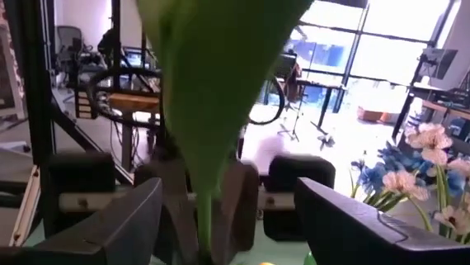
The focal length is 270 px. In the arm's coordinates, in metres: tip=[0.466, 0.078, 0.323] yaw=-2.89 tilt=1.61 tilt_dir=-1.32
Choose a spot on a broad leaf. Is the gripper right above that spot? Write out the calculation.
Broad leaf: at (211, 75)
Spot straight below the gripper: (227, 247)
Offset right in the picture ≈ -0.016 m
Offset up in the picture ≈ -0.013 m, ignoring height (the point only appears above the landing spot because of the viewpoint)
Picture right, in the arm's axes = (cos(yaw), sin(yaw)) = (cos(-2.89), sin(-2.89)) = (-0.969, -0.249)
Picture up, in the arm's axes = (-sin(yaw), cos(yaw)) = (0.249, -0.969)
Move = offset right × picture right + offset up × picture up = -0.016 × (-0.969, -0.249) + (-0.013) × (0.249, -0.969) = (0.012, 0.017) m
New position = tip + move = (0.466, 0.078) + (0.012, 0.017) = (0.478, 0.095) m
Distance to move = √(0.012² + 0.017²) = 0.021 m
Lined up (within 0.02 m)? 0.021 ≥ 0.02, so no
